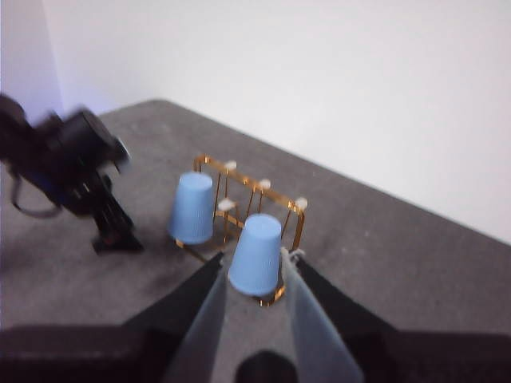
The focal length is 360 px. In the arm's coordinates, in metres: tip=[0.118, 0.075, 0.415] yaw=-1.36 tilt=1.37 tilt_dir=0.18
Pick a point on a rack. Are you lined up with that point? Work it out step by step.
Rack: at (271, 191)
Spot straight below the gripper: below the image
Gap right in the image ≈ 0.048 m
Gap up in the image ≈ 0.387 m
Image right, in the arm's axes = (cos(yaw), sin(yaw)) = (cos(-1.36), sin(-1.36)) = (0.209, -0.978)
Image up, in the arm's axes = (-sin(yaw), cos(yaw)) = (0.978, 0.209)
Move = gap right × image right + gap up × image up = 0.048 × (0.209, -0.978) + 0.387 × (0.978, 0.209) = (0.389, 0.034) m
New position = tip + move = (0.118, 0.075) + (0.389, 0.034) = (0.507, 0.109) m
Distance to move = √(0.389² + 0.034²) = 0.390 m
Lined up (within 0.02 m)? 0.390 ≥ 0.02, so no
